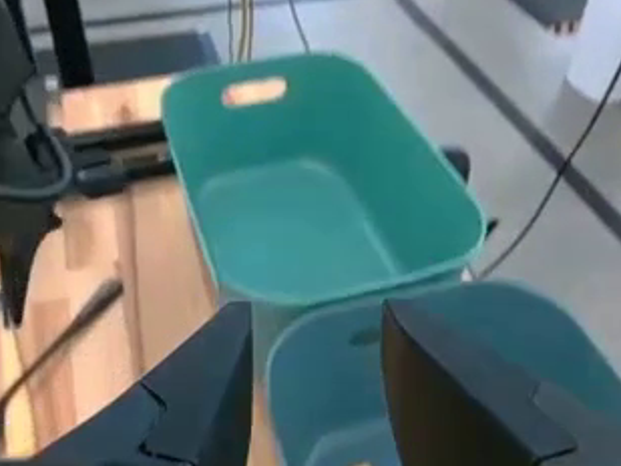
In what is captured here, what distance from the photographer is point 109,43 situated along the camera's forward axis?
2394 mm

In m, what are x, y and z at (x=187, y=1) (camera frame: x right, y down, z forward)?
(-0.525, -0.989, 2.717)

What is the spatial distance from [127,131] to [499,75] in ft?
6.598

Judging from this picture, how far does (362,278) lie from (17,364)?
0.928ft

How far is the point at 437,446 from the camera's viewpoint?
0.085 metres

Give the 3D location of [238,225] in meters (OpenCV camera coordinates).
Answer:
(-0.067, -0.007, 0.594)

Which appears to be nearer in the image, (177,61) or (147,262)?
(147,262)

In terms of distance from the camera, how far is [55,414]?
0.456 m

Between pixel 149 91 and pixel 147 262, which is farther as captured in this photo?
pixel 149 91

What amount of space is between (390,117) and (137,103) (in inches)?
12.61

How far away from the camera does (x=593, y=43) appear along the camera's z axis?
2.222 metres

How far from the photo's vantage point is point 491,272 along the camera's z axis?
172.8 centimetres

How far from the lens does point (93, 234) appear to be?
0.583 m

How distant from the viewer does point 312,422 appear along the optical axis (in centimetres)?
43.1

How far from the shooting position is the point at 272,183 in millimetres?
635

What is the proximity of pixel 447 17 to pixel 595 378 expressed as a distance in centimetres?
255.8

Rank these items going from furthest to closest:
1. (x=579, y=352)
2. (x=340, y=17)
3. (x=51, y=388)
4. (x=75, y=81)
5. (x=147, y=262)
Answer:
(x=340, y=17) → (x=75, y=81) → (x=147, y=262) → (x=51, y=388) → (x=579, y=352)

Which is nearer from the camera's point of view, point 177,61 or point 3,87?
point 3,87

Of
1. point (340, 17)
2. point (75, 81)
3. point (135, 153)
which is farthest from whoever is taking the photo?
point (340, 17)

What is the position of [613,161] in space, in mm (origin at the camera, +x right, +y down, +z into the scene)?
(931, -222, 2081)

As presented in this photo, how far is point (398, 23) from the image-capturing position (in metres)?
2.664

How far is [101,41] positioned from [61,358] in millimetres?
2180

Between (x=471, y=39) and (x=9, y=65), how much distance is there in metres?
2.526
